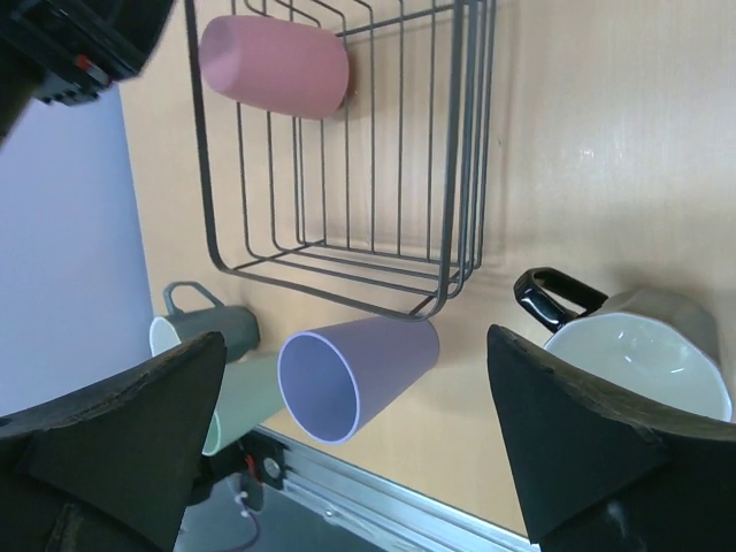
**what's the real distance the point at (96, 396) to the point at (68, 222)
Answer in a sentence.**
distance from the point at (96, 396) to the point at (68, 222) is roughly 77.5 centimeters

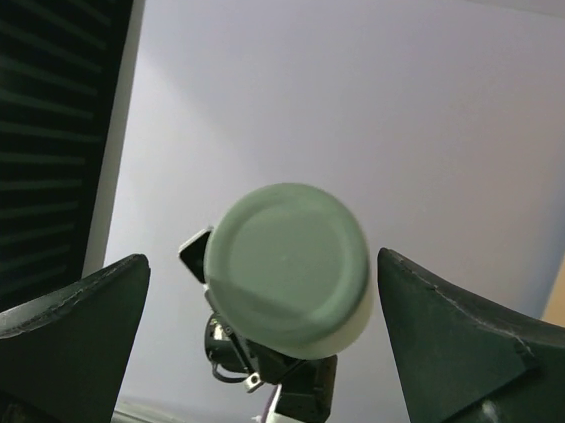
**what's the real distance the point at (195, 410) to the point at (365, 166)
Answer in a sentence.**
distance from the point at (195, 410) to the point at (365, 166) is roughly 67.8 centimeters

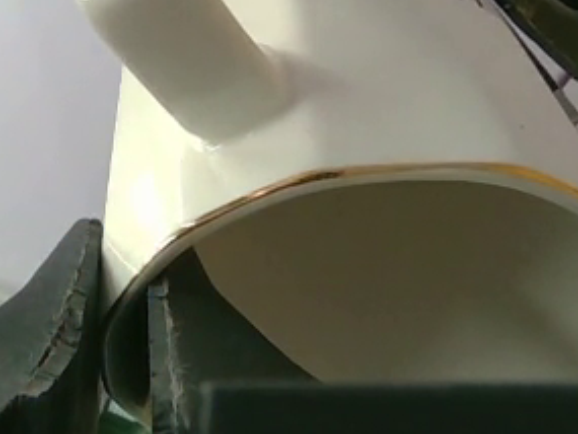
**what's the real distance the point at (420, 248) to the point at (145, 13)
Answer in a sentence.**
distance from the point at (420, 248) to the point at (145, 13) is roughly 8.2 centimeters

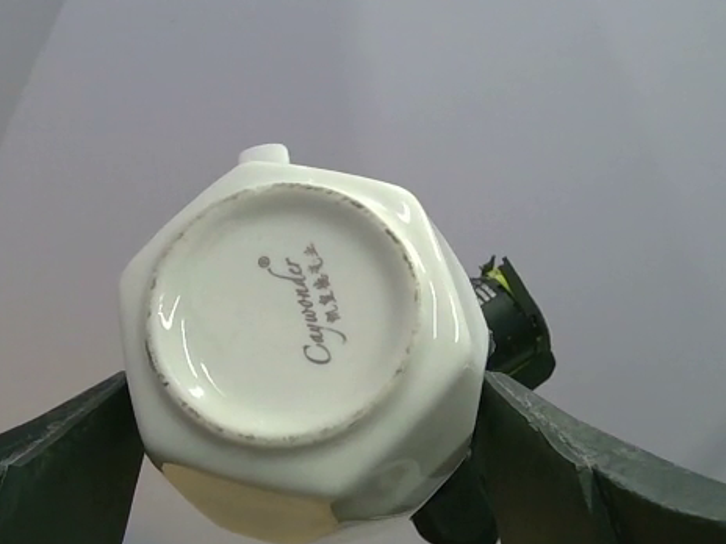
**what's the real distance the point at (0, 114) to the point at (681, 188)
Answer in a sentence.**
distance from the point at (0, 114) to the point at (681, 188) is roughly 79.1 centimeters

